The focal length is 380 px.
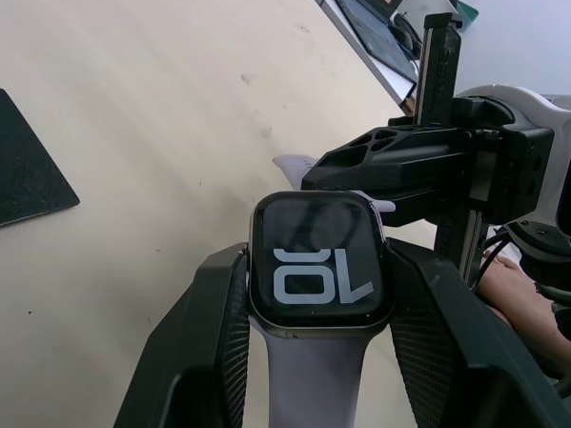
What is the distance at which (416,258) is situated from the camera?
83 millimetres

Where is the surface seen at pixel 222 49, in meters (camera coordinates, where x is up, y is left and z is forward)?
(0.132, 0.051, 0.298)

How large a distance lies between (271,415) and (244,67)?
0.909ft

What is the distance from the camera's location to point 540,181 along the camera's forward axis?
142mm

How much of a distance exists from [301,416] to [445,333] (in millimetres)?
48

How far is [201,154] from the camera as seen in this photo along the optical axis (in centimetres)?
21.6

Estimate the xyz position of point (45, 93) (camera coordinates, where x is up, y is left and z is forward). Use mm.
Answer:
(54, 108, 166)

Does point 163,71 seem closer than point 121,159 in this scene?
No

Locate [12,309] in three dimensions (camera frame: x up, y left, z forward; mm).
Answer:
(-31, 88, 118)

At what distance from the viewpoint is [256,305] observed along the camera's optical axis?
8.6cm

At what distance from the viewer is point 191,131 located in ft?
0.722

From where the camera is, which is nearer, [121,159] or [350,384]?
[350,384]

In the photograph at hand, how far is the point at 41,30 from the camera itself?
182mm

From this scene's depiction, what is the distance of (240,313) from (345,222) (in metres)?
0.036

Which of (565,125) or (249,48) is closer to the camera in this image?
(565,125)

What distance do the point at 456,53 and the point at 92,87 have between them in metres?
0.168

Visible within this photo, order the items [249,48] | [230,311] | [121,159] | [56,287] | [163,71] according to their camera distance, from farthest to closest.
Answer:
[249,48], [163,71], [121,159], [56,287], [230,311]

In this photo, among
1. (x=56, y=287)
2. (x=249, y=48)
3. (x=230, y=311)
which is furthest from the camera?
(x=249, y=48)

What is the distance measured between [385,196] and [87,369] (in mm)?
114

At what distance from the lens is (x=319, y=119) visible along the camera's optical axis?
0.360m

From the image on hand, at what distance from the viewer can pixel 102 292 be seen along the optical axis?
14.0cm

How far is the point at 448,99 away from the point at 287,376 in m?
0.124

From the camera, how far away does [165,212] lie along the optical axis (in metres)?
0.178
